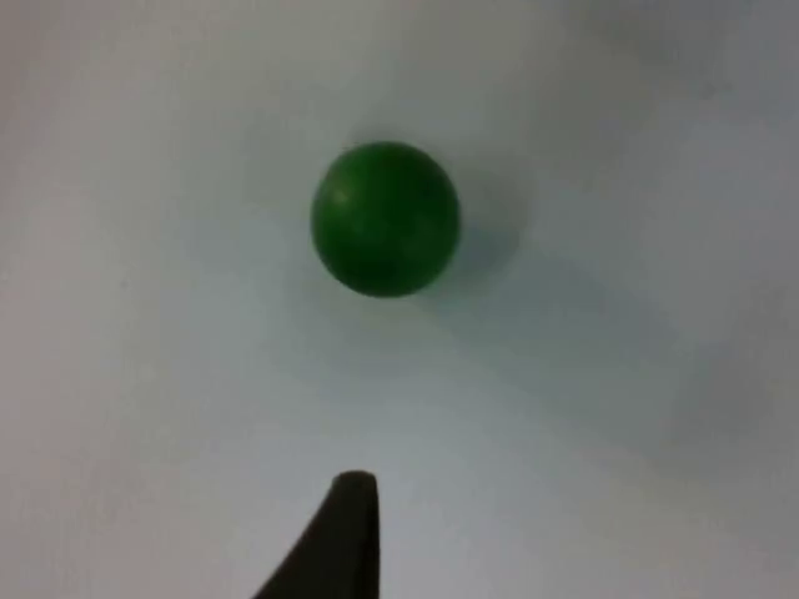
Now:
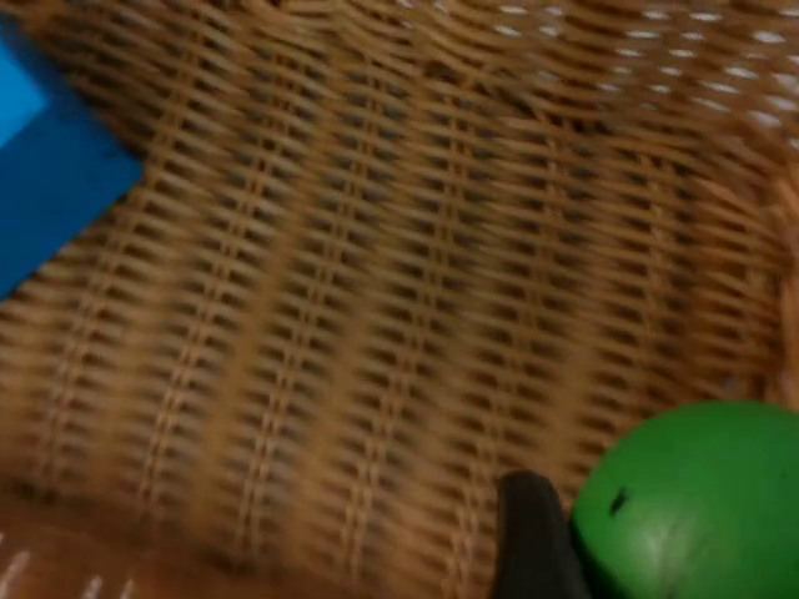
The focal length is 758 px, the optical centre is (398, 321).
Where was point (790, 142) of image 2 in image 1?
out of view
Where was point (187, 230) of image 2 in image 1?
out of view
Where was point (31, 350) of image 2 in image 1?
out of view
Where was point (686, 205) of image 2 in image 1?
out of view
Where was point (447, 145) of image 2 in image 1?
out of view
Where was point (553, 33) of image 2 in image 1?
out of view
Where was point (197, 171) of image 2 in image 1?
out of view
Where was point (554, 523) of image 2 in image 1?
on the gripper
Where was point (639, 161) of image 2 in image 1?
out of view
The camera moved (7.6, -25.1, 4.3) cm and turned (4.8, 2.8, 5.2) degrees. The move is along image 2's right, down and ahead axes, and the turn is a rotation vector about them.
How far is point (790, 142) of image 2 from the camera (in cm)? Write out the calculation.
Match in image 1: out of view, so can't triangulate
Estimated depth ≈ 19.0 cm
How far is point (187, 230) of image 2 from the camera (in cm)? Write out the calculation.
Match in image 1: out of view, so can't triangulate
Estimated depth ≈ 19.7 cm
